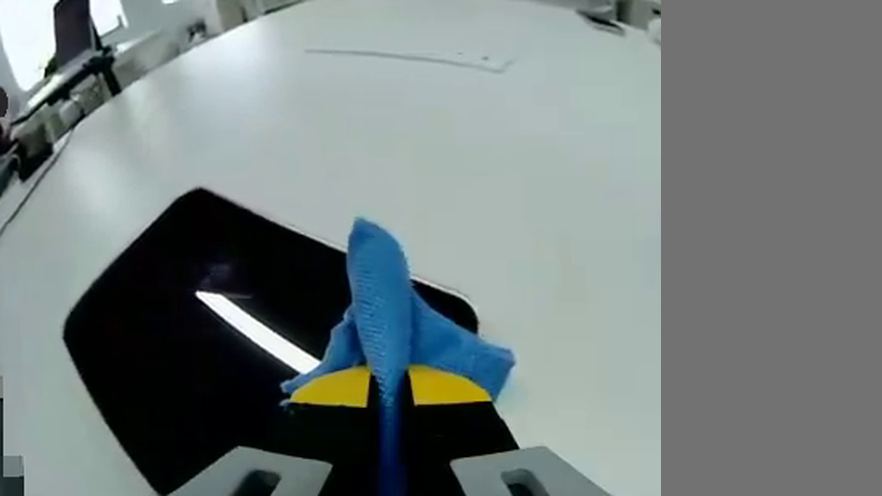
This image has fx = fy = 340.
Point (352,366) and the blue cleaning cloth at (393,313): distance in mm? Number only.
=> 25
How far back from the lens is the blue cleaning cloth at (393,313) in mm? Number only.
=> 118
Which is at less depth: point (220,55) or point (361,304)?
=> point (361,304)
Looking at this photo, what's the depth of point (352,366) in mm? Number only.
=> 118
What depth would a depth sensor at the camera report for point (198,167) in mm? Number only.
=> 284
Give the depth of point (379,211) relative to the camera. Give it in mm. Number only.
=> 201
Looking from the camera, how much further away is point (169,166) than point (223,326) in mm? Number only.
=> 135
